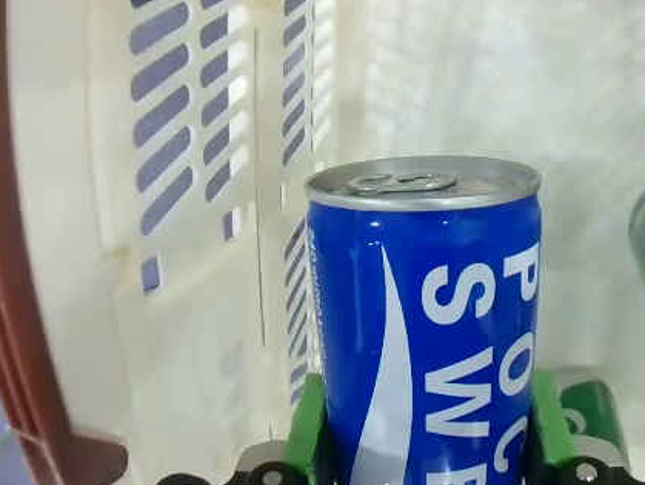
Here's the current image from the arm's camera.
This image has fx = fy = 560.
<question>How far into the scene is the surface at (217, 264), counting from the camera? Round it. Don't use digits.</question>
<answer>Seventeen centimetres.</answer>
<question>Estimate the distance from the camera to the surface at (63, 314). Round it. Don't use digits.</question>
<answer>Eleven centimetres.</answer>
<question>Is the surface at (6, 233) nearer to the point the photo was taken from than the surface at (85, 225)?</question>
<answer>Yep.</answer>
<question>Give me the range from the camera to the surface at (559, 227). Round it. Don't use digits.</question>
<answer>Twenty-five centimetres.</answer>
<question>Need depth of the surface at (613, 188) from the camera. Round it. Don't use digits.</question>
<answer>Twenty-three centimetres.</answer>
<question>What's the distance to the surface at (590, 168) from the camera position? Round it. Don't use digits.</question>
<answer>Twenty-three centimetres.</answer>
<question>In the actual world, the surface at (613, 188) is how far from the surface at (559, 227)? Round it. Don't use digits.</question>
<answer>Three centimetres.</answer>
